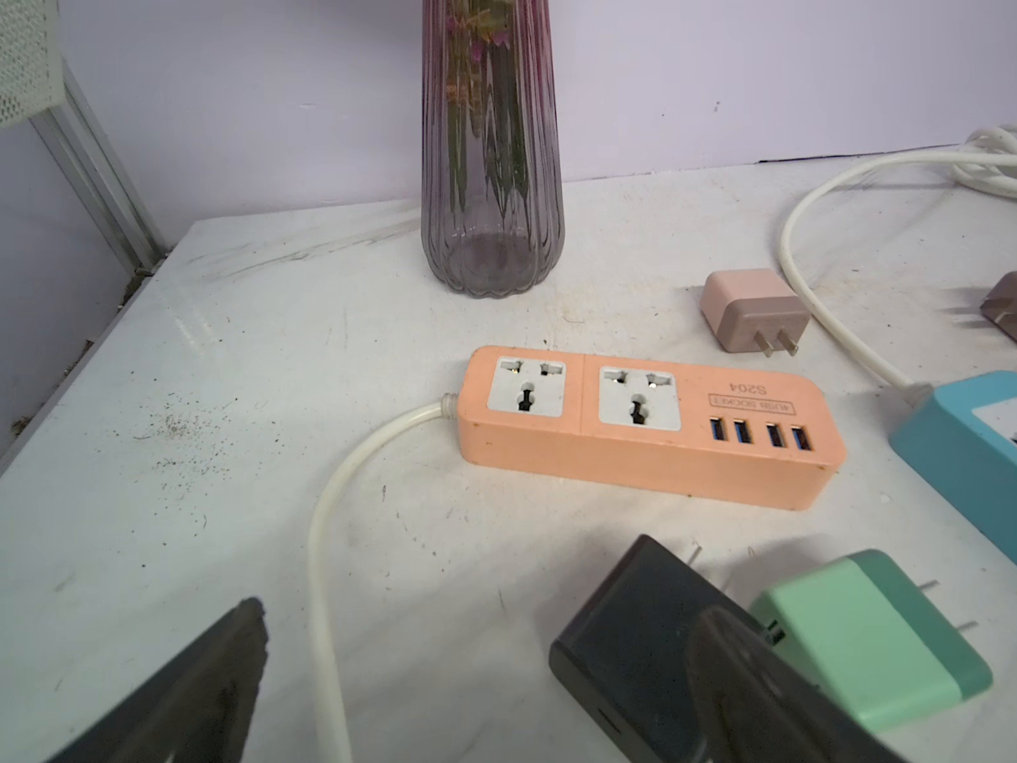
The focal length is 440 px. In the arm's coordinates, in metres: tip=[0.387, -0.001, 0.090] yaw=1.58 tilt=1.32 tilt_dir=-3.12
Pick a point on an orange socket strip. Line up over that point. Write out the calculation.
Orange socket strip: at (734, 435)
Spot straight below the gripper: (501, 731)
Offset right in the image ≈ 0.101 m
Offset up in the image ≈ 0.084 m
Image right, in the arm's axes = (cos(yaw), sin(yaw)) = (cos(1.58), sin(1.58)) = (-0.009, 1.000)
Image up, in the arm's axes = (-sin(yaw), cos(yaw)) = (-1.000, -0.009)
Move = offset right × image right + offset up × image up = 0.101 × (-0.009, 1.000) + 0.084 × (-1.000, -0.009) = (-0.085, 0.100) m
Goal = tip + move = (0.387, -0.001) + (-0.085, 0.100) = (0.302, 0.099) m
Distance to move = √((-0.085)² + 0.100²) = 0.131 m
Lined up before moving (within 0.02 m)? 0.131 ≥ 0.02, so no
